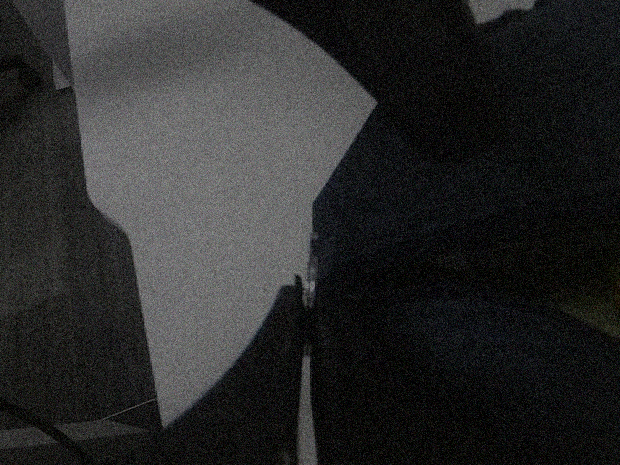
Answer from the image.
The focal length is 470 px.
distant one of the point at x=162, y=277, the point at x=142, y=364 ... The point at x=142, y=364.
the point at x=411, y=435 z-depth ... 6.1 cm.
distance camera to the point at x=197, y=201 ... 36.1 cm.
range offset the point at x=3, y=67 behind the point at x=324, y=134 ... 115.8 cm.
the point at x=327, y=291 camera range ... 11.0 cm.
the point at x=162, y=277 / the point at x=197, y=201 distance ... 6.5 cm.
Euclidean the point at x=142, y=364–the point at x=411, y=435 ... 108.5 cm.
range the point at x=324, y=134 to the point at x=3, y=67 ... 158.5 cm.
